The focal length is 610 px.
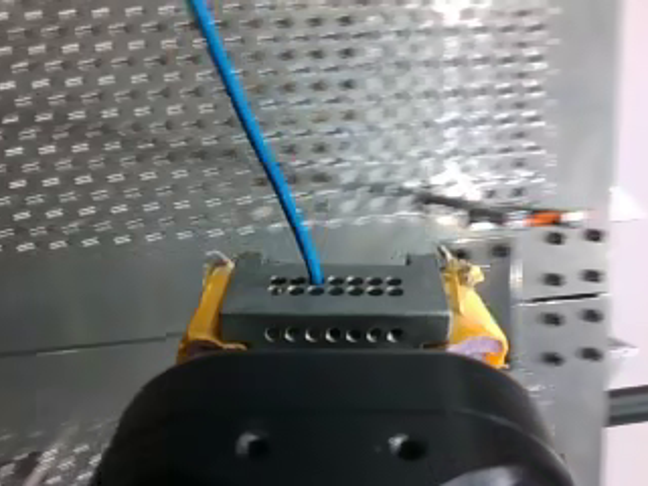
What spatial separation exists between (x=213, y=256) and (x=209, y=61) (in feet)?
0.429

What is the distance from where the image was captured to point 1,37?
0.392 metres

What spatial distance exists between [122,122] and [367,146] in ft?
0.542

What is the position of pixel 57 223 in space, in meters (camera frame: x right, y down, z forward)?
(-0.180, -0.013, 0.418)

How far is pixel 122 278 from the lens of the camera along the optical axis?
1.401 feet

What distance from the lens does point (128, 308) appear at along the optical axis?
1.412 feet

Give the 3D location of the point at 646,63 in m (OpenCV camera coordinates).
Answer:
(0.253, -0.140, 0.478)

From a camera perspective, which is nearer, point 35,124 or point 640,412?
point 35,124

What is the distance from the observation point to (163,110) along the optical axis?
0.412m

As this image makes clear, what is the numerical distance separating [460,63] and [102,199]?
0.263 meters

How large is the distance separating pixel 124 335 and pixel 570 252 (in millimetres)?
331

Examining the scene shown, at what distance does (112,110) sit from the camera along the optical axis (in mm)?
408

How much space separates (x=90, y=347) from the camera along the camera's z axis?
43.2 centimetres

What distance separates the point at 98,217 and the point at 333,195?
161 millimetres

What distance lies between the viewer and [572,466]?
48.1 centimetres

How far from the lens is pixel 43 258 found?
1.379 ft

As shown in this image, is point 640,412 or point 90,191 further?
point 640,412

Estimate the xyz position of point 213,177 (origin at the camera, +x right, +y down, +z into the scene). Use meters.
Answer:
(-0.076, -0.045, 0.423)

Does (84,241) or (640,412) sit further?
(640,412)

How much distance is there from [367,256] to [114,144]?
0.620 feet

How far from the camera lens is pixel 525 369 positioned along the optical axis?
465 mm
